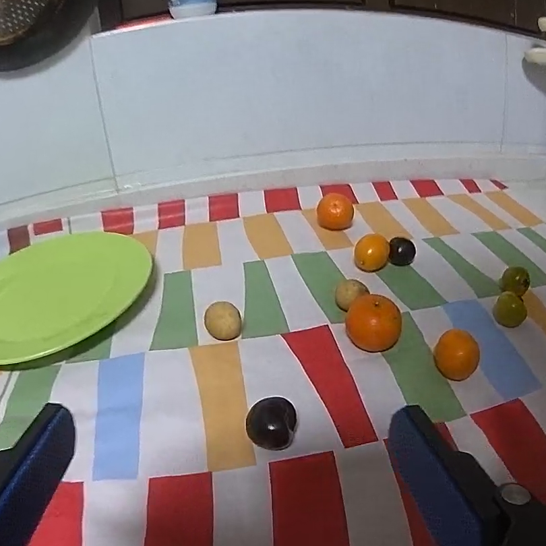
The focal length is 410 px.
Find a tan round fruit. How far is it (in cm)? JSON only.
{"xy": [223, 321], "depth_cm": 30.1}
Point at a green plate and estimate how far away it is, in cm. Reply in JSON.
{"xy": [47, 296], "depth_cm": 38.1}
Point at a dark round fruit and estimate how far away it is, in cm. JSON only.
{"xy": [271, 418], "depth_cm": 21.6}
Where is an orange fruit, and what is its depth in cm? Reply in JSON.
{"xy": [373, 318], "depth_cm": 26.9}
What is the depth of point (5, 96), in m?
0.42
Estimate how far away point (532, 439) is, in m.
0.19
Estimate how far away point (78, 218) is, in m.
0.50
